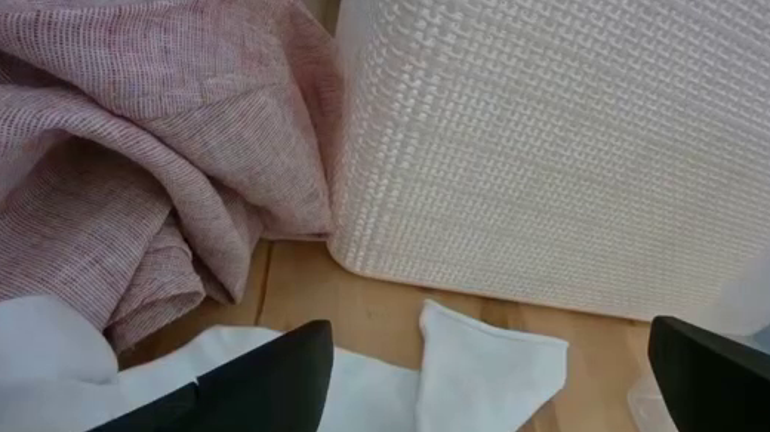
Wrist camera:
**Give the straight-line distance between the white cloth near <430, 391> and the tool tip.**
9.9 cm from the fingertips.

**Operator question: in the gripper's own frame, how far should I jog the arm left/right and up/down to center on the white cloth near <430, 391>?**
Move the gripper 2.2 cm left and 6.4 cm down.

